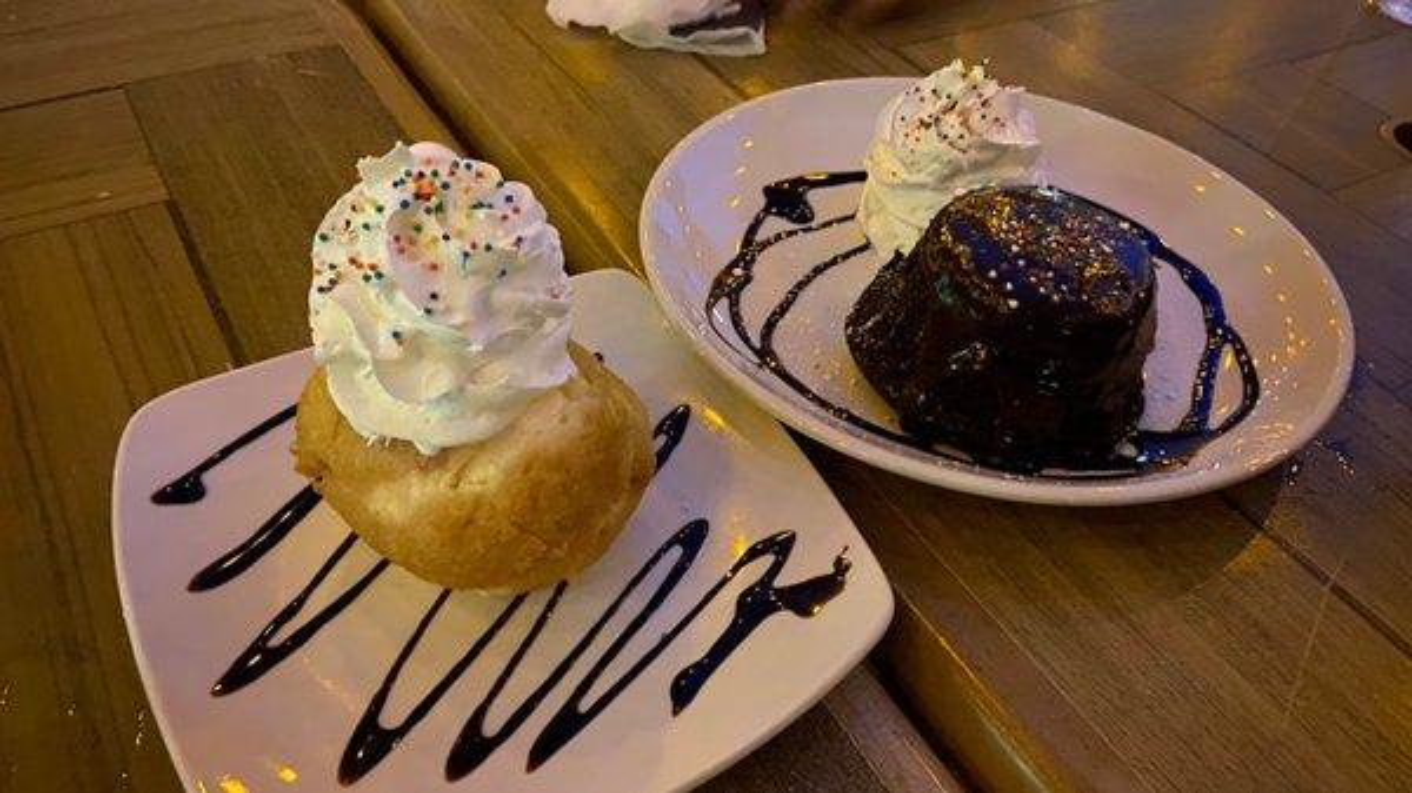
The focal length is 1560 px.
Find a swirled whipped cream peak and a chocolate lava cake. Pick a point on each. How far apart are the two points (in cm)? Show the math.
Swirled whipped cream peak: at (438, 300), depth ≈ 35.4 cm
Chocolate lava cake: at (1013, 330), depth ≈ 41.3 cm
Gap across the image ≈ 14.2 cm
Depth gap = 41.3 − 35.4 = 5.9 cm
Distance = √(gap across the image² + depth gap²) = √(14.2² + 5.9²) = 15.4 cm
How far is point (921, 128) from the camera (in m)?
0.487
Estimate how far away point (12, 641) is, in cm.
37.2
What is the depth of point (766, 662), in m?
0.363
